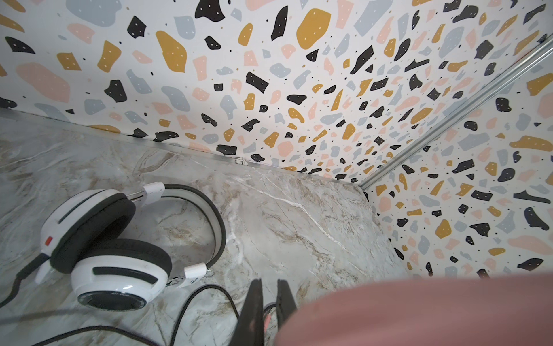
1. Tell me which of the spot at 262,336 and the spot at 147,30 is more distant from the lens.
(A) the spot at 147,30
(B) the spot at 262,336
(A)
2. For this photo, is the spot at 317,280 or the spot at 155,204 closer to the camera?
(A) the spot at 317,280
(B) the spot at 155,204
(B)
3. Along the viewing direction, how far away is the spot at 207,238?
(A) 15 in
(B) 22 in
(A)
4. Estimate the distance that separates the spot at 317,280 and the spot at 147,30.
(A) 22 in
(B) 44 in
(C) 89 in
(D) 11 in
(A)
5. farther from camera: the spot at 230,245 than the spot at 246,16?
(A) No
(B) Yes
(B)
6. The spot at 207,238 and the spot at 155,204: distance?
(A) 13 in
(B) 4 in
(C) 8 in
(B)
